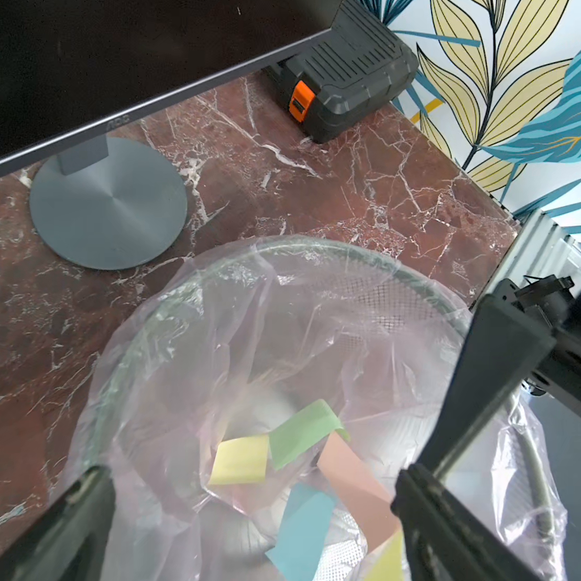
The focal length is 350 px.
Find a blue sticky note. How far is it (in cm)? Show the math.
Location: (295, 554)
Opposite edges: (280, 529), (323, 546)
Apparent size = √((323 - 280)² + (546 - 529)²) = 46 px
Physical size ≈ 4.2 cm
Distance = focal length · physical size / apparent size = 350 · 4.2 / 46 = 32.0 cm
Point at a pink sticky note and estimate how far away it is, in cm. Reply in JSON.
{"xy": [365, 497], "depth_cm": 25.3}
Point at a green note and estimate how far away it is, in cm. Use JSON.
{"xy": [316, 421], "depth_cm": 28.9}
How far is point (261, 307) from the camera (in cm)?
21.6
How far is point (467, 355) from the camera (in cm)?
11.6
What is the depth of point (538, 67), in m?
0.584
